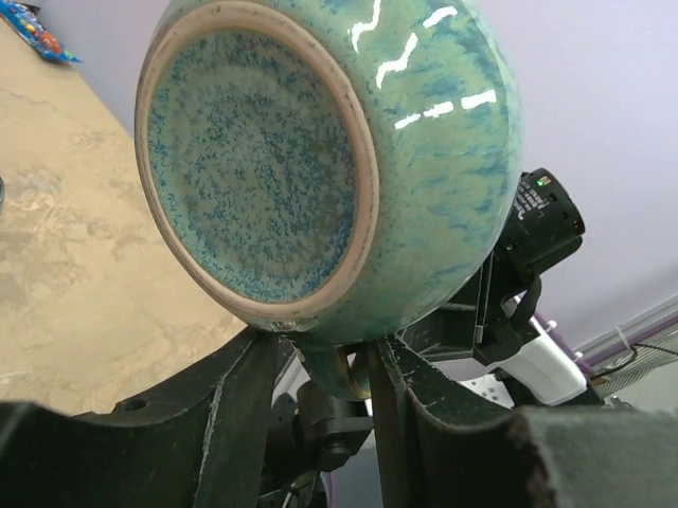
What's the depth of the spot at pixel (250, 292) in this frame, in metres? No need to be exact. 0.10 m
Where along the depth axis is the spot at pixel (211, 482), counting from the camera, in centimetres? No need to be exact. 7 cm
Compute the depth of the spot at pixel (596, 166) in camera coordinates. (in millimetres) 593 mm
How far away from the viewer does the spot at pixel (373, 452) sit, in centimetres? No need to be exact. 67 cm
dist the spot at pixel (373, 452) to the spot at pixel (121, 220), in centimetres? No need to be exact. 52 cm
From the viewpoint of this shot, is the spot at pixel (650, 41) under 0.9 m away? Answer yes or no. Yes
